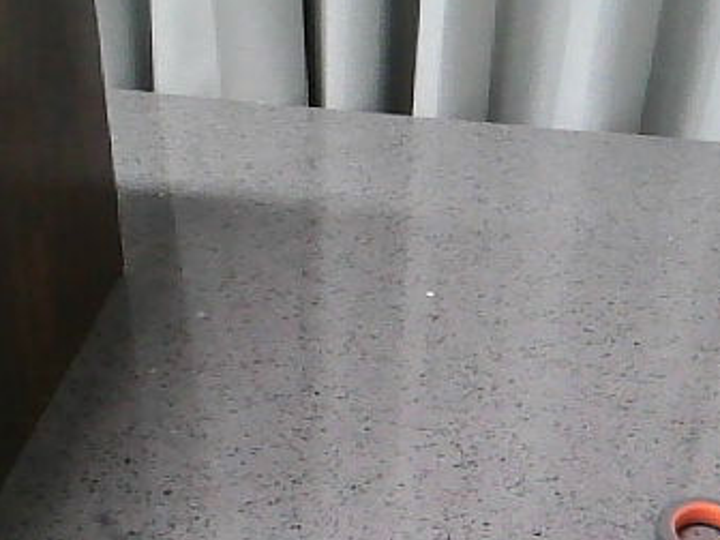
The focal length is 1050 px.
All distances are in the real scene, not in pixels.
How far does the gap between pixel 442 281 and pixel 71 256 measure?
0.191m

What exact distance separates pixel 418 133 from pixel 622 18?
0.159m

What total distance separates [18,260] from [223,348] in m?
0.116

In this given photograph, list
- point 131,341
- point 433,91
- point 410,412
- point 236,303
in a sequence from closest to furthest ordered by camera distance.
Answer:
point 410,412 → point 131,341 → point 236,303 → point 433,91

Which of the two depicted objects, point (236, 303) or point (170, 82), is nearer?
point (236, 303)

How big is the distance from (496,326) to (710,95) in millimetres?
317

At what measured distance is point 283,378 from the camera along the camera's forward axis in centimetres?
48.4

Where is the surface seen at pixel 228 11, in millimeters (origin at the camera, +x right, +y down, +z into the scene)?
(-88, -173, 732)

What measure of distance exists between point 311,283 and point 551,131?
0.270 meters

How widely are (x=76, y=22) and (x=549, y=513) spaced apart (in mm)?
285

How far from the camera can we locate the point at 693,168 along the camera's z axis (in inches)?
27.56

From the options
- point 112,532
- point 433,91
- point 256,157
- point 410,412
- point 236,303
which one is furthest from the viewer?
point 433,91

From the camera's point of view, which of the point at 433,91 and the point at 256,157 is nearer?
the point at 256,157

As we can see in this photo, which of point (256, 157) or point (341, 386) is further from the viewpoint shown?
point (256, 157)

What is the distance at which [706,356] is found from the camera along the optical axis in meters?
0.508

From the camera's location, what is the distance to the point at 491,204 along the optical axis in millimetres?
644

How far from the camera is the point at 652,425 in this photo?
46.0 cm

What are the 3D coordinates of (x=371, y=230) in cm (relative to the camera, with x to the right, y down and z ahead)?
(0.7, -2.3, 61.1)

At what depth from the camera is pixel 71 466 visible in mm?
429

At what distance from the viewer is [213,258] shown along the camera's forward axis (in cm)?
57.7

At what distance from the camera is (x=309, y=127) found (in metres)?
0.731

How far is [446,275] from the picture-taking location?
22.40 inches

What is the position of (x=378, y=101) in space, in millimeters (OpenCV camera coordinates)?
(14, -122, 773)
